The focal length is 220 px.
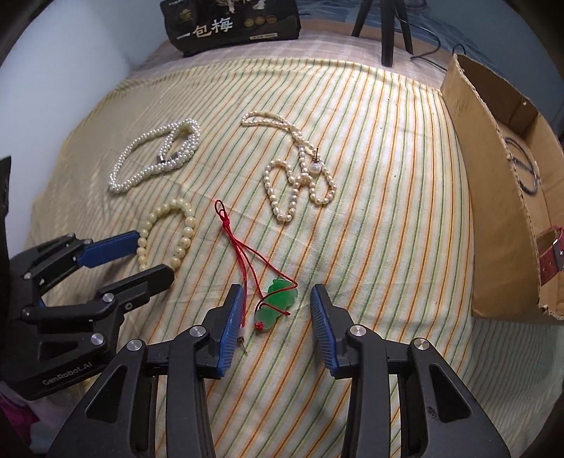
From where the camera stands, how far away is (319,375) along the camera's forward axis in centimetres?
10.1

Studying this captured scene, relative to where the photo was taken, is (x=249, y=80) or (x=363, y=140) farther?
(x=249, y=80)

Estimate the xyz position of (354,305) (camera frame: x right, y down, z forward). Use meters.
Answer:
(0.043, 0.040, 0.112)

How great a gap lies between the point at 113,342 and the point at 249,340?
0.248 feet

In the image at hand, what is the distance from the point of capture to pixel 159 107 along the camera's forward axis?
21.5 centimetres

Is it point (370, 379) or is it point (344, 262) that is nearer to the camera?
point (370, 379)

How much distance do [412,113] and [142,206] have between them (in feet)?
0.856

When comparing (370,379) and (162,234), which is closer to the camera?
(370,379)

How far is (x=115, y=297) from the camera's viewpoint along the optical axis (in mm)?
90

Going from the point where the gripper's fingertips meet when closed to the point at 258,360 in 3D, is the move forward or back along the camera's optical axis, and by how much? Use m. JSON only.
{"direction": "back", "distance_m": 0.020}

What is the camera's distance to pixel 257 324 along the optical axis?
0.114m

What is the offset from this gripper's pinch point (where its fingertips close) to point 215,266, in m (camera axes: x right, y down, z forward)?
(-0.040, -0.016, 0.003)

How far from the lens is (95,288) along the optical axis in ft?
0.471

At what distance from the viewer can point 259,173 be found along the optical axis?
0.150 metres

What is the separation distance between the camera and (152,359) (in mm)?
61

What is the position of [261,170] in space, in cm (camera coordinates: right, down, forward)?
(-1.1, -4.6, 15.0)

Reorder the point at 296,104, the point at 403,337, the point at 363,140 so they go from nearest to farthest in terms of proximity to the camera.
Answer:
the point at 403,337
the point at 363,140
the point at 296,104

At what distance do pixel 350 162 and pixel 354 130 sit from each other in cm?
3.6

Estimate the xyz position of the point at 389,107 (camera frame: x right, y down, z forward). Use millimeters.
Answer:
(106, -120, 160)

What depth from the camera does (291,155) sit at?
0.151 m

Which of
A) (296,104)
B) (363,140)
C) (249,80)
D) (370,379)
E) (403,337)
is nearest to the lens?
(370,379)

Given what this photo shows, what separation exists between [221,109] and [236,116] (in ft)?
0.087

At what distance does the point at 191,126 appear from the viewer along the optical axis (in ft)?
0.558

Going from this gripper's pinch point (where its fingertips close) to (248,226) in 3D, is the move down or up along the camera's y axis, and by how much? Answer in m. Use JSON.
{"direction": "up", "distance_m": 0.042}

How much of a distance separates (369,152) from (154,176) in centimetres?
18.2

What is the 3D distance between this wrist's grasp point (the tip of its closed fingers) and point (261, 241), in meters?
0.034
